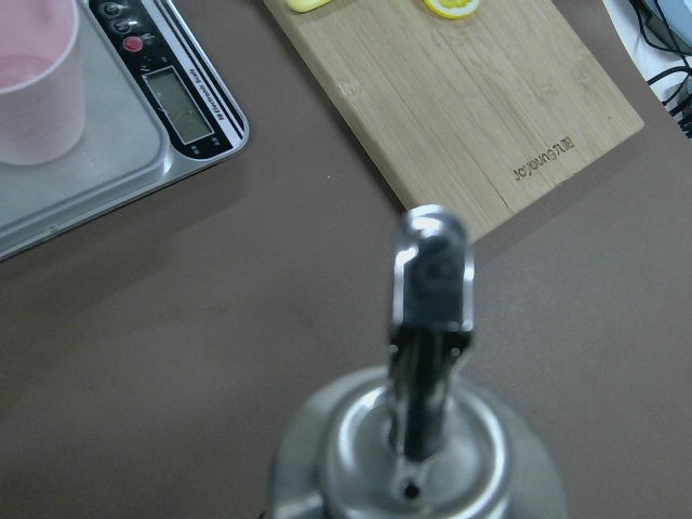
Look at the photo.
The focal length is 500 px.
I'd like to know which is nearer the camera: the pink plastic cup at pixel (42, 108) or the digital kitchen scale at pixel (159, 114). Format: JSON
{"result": "pink plastic cup"}

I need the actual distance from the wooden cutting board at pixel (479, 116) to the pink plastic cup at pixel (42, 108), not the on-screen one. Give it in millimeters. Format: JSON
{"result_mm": 294}

